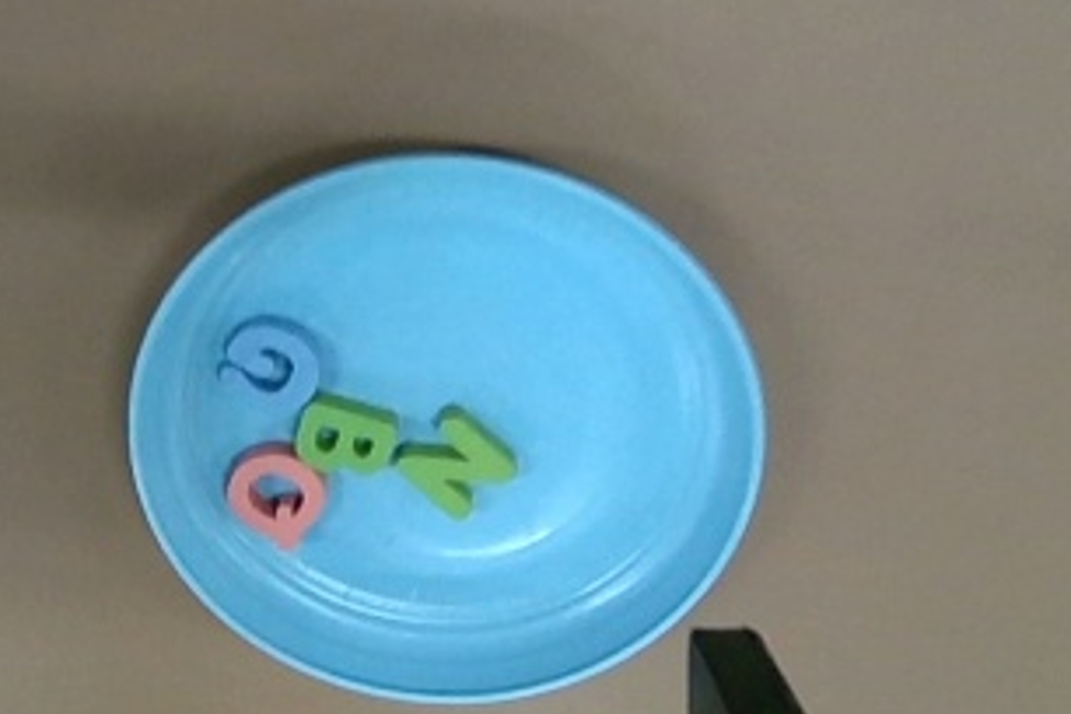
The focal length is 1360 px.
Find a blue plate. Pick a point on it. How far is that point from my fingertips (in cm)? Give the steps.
Where the fingertips would meet: pixel (289, 656), depth ≈ 16.4 cm
Blue plate: pixel (505, 323), depth ≈ 42.7 cm
Forward = object depth - fingertip depth = 42.7 - 16.4 = 26.3 cm
Right of the fingertips ≈ 5.1 cm
Down from the fingertips ≈ -0.9 cm
Distance = sqrt(forward^2 + right^2 + down^2) = sqrt(26.3^2 + 5.1^2 + (-0.9)^2) = 26.8 cm
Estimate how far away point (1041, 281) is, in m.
0.415
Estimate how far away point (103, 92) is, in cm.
41.2
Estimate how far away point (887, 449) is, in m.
0.439
